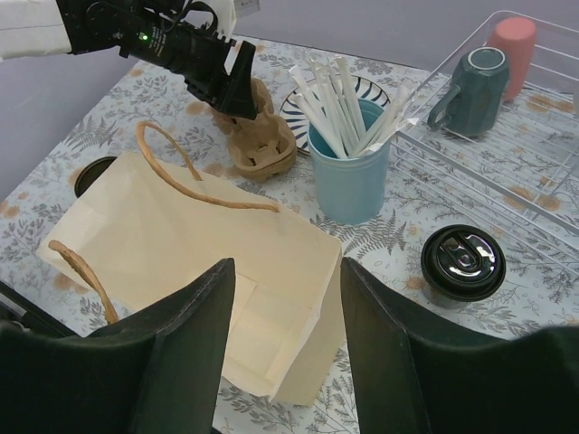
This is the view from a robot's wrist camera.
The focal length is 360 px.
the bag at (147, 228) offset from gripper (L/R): left 14.4 cm
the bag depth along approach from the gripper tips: 14.5 cm
